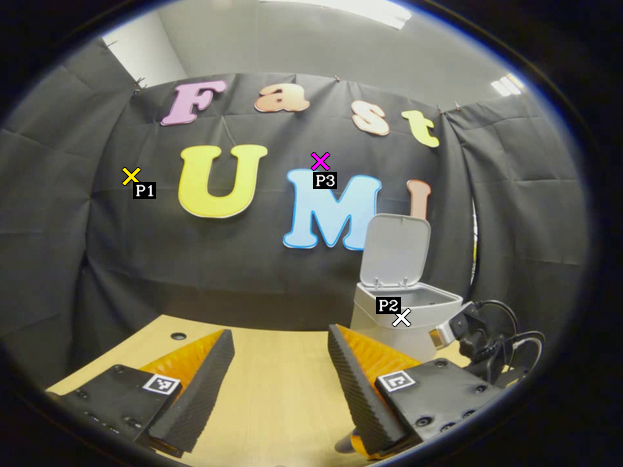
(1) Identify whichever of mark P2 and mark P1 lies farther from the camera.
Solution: mark P1
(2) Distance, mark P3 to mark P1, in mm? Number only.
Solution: 818
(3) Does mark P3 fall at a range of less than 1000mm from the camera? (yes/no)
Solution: yes
